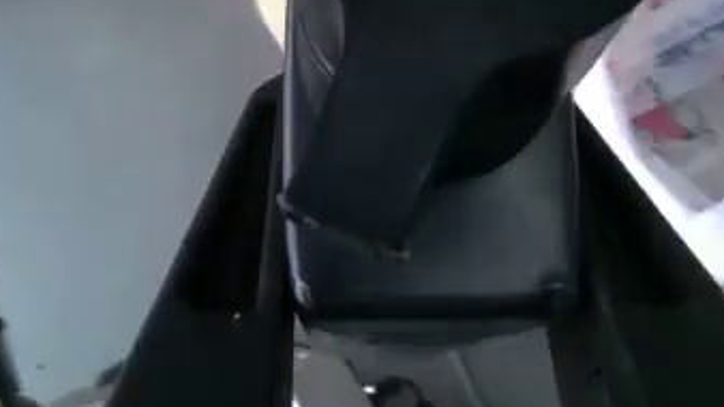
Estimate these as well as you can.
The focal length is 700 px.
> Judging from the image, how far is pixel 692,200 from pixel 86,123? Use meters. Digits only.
1.35
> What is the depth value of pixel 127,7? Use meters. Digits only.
1.66
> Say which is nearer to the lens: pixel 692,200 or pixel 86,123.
pixel 692,200
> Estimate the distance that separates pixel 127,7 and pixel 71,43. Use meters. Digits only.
0.16
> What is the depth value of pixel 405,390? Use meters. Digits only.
1.16
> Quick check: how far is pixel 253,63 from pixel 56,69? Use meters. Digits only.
0.49
